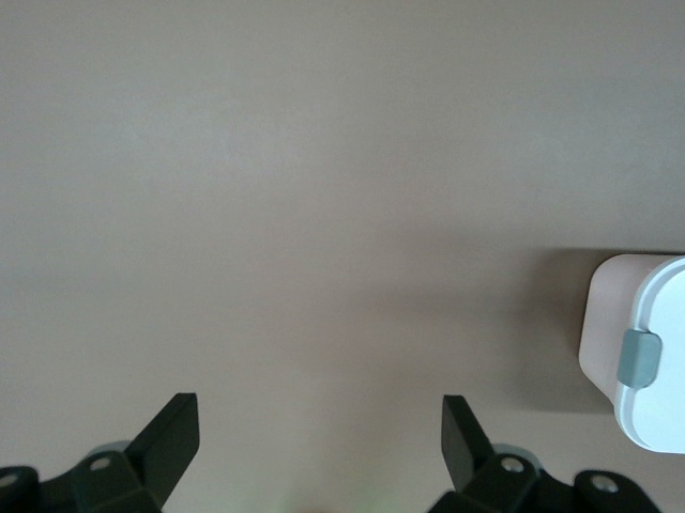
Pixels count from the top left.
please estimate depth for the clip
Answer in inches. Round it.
The clip sits about 18 in away.

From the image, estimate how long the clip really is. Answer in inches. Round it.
Around 3 in, longest side.

